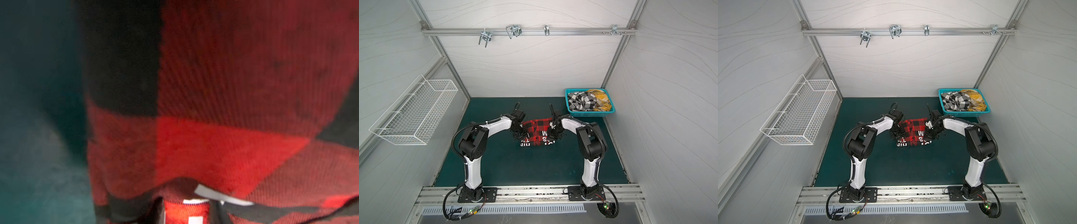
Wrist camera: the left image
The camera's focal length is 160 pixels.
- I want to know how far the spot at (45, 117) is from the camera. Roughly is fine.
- About 6 cm
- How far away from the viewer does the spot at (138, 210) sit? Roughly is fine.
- About 9 cm
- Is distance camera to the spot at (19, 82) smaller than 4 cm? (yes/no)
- No
